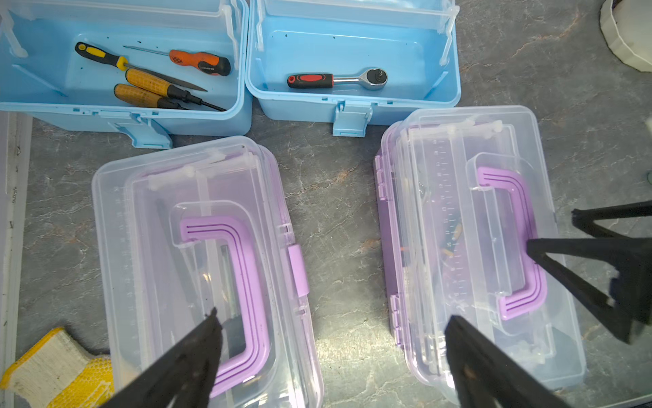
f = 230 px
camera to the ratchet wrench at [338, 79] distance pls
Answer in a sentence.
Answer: It's roughly 345 mm from the lens.
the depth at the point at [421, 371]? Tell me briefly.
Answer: Around 201 mm.
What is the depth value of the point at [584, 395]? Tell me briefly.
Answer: 326 mm or so.
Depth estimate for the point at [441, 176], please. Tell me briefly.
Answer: 220 mm, roughly.
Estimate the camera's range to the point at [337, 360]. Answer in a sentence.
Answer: I'd estimate 302 mm.
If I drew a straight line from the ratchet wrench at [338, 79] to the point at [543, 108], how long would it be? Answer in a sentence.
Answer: I'd say 357 mm.
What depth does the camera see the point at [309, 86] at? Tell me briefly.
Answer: Somewhere near 335 mm.
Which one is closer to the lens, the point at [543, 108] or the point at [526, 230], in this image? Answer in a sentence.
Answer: That would be the point at [526, 230].
